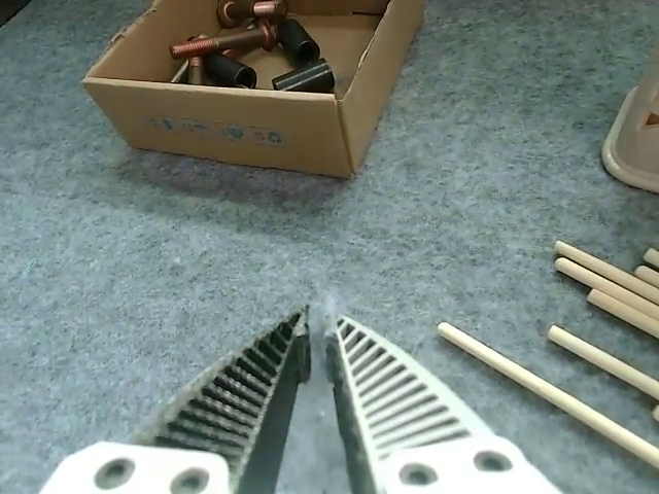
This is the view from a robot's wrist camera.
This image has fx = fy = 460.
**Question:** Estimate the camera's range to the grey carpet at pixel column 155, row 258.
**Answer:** Seen from the camera, the grey carpet at pixel column 155, row 258 lies at a depth of 9 inches.

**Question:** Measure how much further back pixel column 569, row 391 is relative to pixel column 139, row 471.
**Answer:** From the camera, pixel column 569, row 391 is more distant than pixel column 139, row 471 by 4 inches.

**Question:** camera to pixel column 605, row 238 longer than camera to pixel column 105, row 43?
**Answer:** no

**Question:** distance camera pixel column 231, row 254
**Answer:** Judging by eye, pixel column 231, row 254 is 9 inches from the camera.

